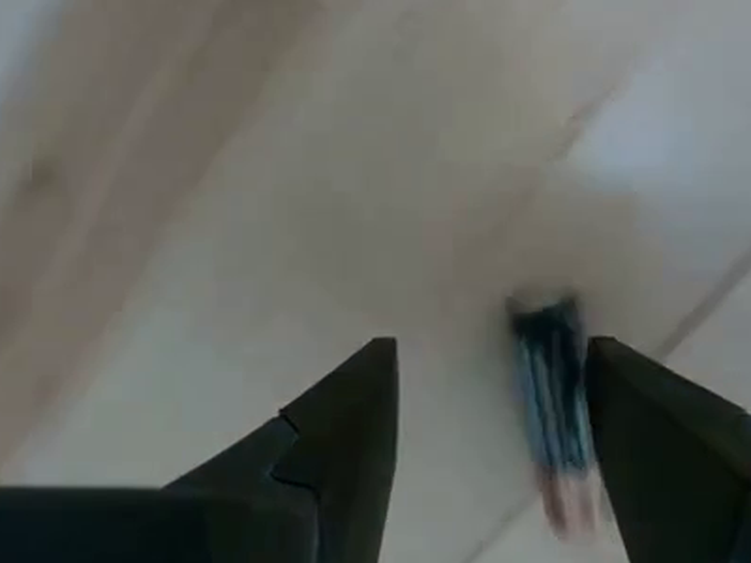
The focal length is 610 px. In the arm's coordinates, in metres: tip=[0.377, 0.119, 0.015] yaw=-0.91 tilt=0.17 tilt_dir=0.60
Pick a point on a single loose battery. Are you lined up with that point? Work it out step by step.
Single loose battery: at (552, 404)
Where the gripper would land: (480, 338)
Offset right in the image ≈ 0.014 m
Offset up in the image ≈ -0.012 m
Image right, in the arm's axes = (cos(yaw), sin(yaw)) = (cos(-0.91), sin(-0.91)) = (0.614, -0.790)
Image up, in the arm's axes = (-sin(yaw), cos(yaw)) = (0.790, 0.614)
Move = offset right × image right + offset up × image up = 0.014 × (0.614, -0.790) + (-0.012) × (0.790, 0.614) = (-0.001, -0.018) m
Goal = tip + move = (0.377, 0.119) + (-0.001, -0.018) = (0.376, 0.101) m
Length of the move = √((-0.001)² + (-0.018)²) = 0.018 m
Lined up (within 0.02 m)? 0.018 < 0.02, so yes
